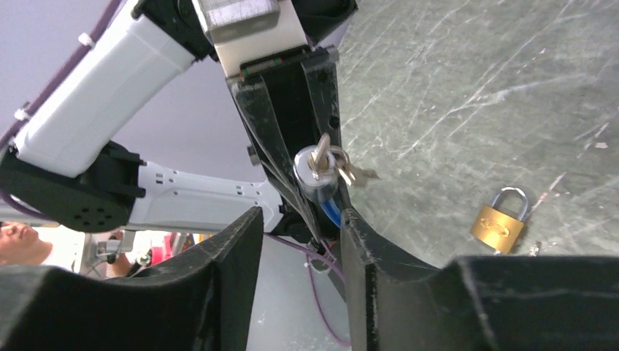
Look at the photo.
<question>quick check: the brass padlock at column 497, row 228 left or right of the tool tip</question>
<answer>right</answer>
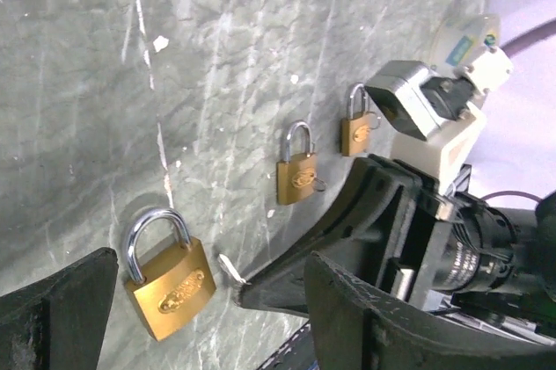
<question>quick check: the silver shackle at column 155, row 214 left or right of the tool tip</question>
<answer>left</answer>
